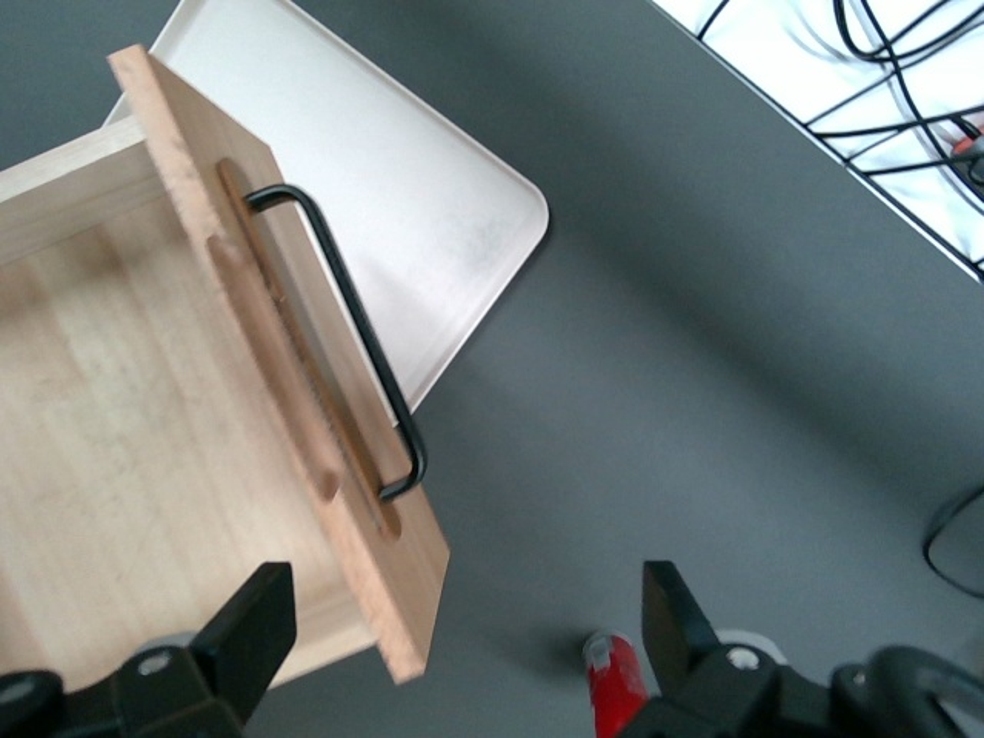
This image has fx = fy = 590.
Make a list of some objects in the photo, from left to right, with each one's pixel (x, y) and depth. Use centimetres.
1. wooden drawer: [189, 400]; 35.7 cm
2. white tray: [429, 226]; 54.3 cm
3. red cylinder: [618, 692]; 49.5 cm

